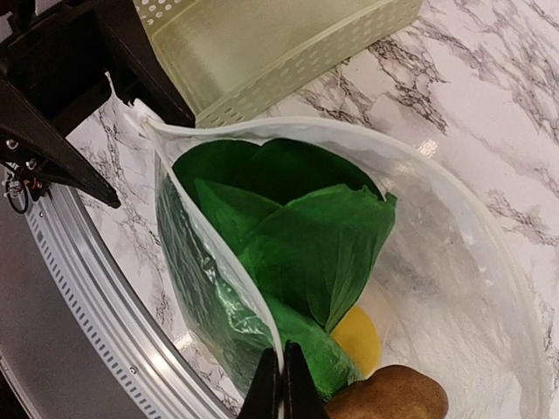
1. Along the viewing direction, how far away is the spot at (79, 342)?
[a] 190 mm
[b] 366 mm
[b] 366 mm
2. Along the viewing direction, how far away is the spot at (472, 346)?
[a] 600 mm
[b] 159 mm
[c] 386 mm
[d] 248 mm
[d] 248 mm
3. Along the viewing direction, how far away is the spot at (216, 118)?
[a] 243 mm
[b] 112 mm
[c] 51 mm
[a] 243 mm
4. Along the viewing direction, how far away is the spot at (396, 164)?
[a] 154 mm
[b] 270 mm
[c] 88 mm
[b] 270 mm
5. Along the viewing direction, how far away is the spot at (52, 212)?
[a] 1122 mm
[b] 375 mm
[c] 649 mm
[b] 375 mm
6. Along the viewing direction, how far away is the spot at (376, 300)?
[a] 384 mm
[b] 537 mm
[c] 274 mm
[c] 274 mm
